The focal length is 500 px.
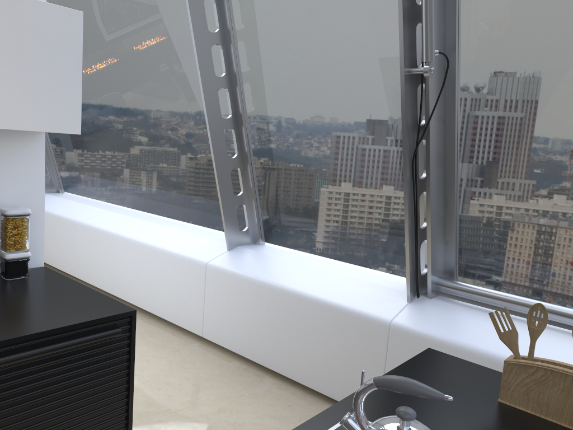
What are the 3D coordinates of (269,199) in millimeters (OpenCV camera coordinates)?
(-130, -122, 3793)

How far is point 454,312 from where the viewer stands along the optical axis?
107 inches

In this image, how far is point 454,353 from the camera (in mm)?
2479

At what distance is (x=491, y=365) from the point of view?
2.36 metres

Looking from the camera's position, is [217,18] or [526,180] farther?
[217,18]

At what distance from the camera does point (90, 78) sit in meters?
4.90

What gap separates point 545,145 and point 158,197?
349 cm

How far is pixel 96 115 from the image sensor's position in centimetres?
507

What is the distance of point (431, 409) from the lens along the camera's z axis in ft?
4.49

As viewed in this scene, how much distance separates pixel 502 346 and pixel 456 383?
40.1 inches

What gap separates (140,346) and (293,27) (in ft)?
8.12

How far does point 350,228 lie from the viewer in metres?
3.36

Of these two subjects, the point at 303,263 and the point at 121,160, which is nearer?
the point at 303,263

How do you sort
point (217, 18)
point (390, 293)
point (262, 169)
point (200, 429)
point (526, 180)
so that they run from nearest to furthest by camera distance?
point (526, 180) < point (200, 429) < point (390, 293) < point (217, 18) < point (262, 169)

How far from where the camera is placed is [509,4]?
2290 millimetres

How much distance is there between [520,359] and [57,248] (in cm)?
494

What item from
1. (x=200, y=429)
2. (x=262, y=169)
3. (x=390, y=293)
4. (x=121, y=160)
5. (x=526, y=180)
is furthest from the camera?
(x=121, y=160)

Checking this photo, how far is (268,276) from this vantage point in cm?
337

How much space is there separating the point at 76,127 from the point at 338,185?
67.6 inches

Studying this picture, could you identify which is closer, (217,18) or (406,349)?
(406,349)

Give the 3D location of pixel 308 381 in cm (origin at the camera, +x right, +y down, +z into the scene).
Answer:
(14, 104, 311)

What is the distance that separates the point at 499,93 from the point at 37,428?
2451mm

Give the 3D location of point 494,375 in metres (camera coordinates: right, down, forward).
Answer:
(0.68, 0.52, 1.61)
